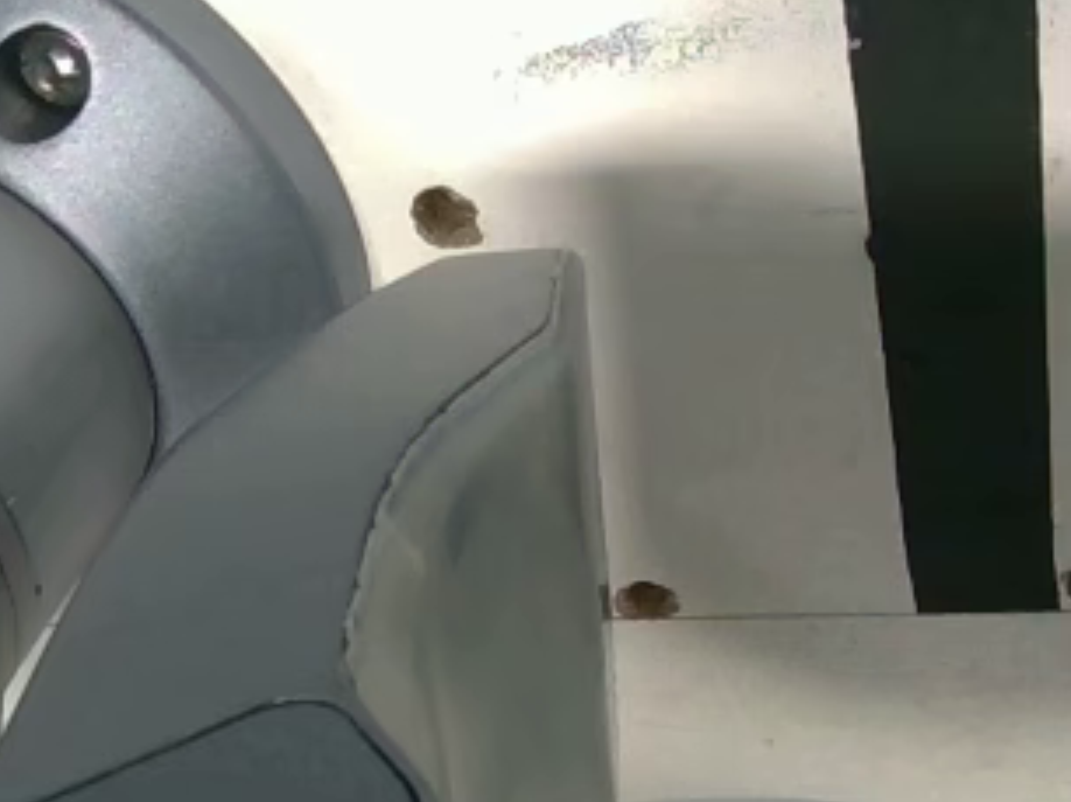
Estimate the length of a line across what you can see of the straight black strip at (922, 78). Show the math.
Actual size ≈ 2.0 cm
Opposite edges: (851, 82), (1036, 73)
Apparent size = √((1036 − 851)² + (82 − 73)²) = 185 px
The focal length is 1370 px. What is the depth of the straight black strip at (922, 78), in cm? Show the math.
Depth = focal length × actual size / apparent size = 1370 × 2.0 / 185 = 14.8 cm
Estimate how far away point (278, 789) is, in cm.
7.0
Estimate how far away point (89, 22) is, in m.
0.153
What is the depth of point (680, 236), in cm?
17.0
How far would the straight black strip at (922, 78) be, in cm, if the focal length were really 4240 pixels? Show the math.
Depth = focal length × actual size / apparent size = 4240 × 2.0 / 185 = 45.8 cm
